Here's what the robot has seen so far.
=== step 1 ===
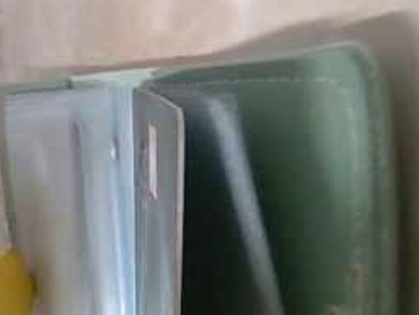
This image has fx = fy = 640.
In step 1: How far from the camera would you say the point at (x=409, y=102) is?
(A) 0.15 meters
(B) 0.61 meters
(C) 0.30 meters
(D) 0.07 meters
D
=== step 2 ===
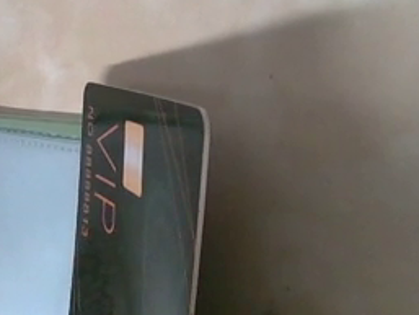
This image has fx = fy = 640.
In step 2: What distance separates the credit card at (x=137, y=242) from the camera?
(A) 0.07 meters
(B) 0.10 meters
B
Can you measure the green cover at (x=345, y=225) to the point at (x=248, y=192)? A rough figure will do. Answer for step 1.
0.02 meters
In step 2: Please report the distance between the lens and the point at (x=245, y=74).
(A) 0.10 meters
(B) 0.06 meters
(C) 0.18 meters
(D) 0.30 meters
A
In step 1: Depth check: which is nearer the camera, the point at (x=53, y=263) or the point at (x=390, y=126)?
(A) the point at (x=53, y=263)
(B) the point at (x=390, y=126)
B
